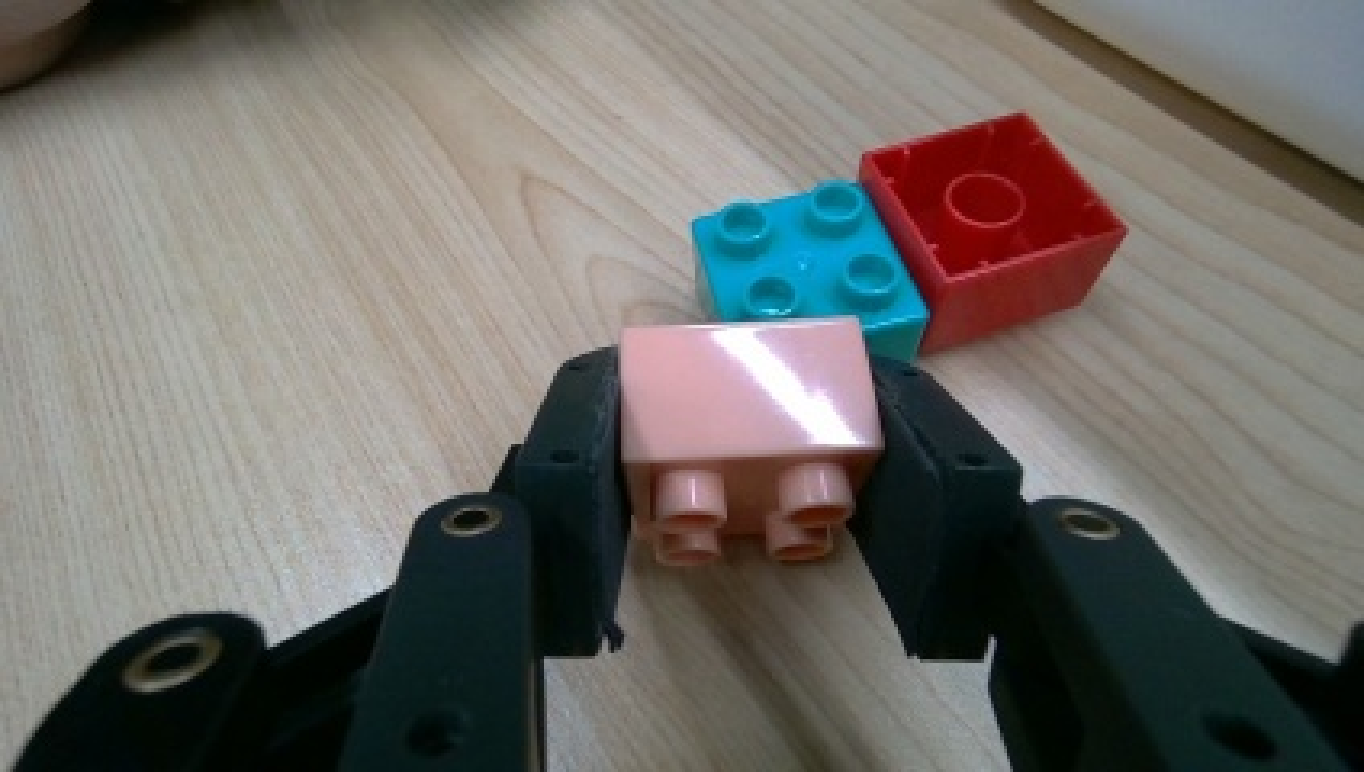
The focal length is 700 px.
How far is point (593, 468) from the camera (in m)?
0.071
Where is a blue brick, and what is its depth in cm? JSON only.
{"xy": [799, 258], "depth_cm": 11.6}
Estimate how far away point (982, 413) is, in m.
0.120
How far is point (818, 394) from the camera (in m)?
0.082
